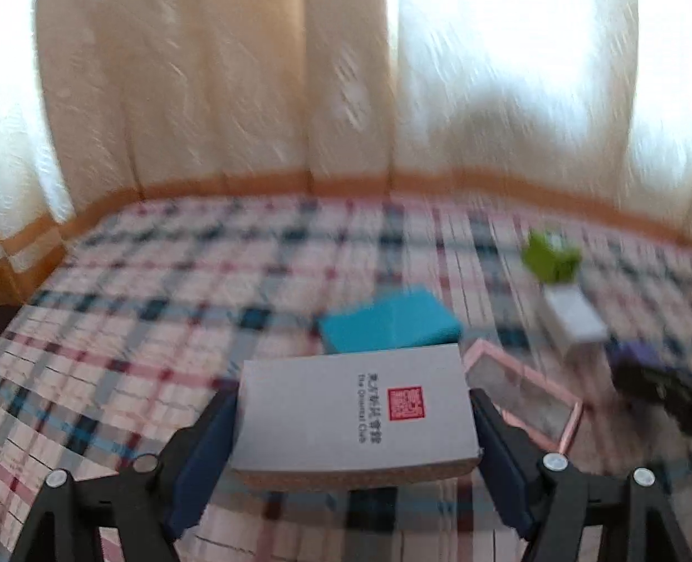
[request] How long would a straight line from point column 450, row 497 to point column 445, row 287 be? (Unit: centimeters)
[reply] approx. 15cm
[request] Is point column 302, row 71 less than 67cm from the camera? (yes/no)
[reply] yes
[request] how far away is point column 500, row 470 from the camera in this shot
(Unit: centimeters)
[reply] approx. 7cm
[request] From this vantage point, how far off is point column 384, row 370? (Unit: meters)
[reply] approx. 0.11m
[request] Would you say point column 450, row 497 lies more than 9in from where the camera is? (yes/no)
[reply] no
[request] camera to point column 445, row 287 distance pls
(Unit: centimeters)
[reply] approx. 24cm
